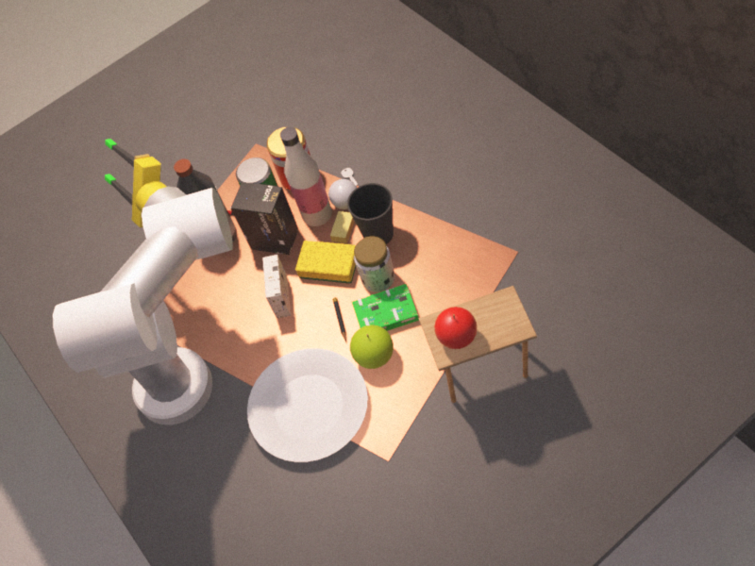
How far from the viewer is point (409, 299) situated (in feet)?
4.989

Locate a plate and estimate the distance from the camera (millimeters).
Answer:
(307, 405), 1462 millimeters

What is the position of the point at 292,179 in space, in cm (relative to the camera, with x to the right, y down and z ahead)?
(-15.1, -18.3, 154.7)

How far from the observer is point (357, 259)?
1.492 m

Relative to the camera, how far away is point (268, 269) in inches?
60.34

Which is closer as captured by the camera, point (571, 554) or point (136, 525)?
point (571, 554)

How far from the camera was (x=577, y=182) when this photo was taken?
1.623 metres

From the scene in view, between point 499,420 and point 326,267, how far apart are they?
416mm

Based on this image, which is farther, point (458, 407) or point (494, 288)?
point (494, 288)

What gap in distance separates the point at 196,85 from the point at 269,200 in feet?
1.692

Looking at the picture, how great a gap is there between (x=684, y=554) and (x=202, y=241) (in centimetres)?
124.0

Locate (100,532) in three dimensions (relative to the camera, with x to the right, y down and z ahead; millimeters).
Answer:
(-660, 595, 2081)

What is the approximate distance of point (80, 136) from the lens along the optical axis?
1.886m

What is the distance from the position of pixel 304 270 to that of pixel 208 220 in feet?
0.971

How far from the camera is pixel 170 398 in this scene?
146.3 cm

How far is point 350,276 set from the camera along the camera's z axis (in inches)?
61.69

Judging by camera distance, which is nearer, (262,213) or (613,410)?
(613,410)

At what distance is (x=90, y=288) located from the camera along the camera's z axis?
166.7cm

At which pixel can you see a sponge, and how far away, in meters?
(327, 261), 1.576 meters
